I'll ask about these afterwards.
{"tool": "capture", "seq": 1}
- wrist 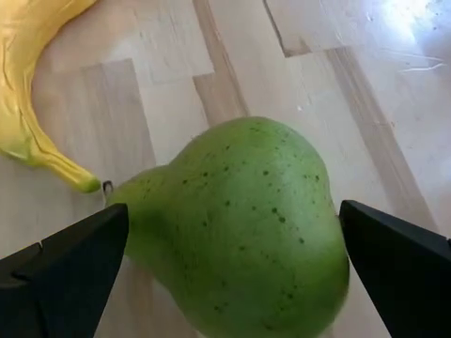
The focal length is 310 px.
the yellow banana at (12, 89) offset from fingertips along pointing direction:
4.4 centimeters
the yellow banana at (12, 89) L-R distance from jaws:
Left 10.0 centimeters
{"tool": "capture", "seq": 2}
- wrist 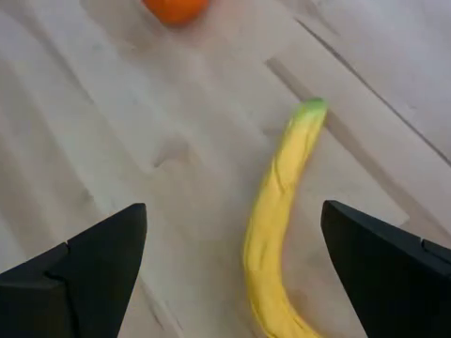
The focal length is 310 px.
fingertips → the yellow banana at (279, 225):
8.9 centimeters
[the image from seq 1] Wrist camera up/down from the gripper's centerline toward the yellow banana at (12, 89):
Up
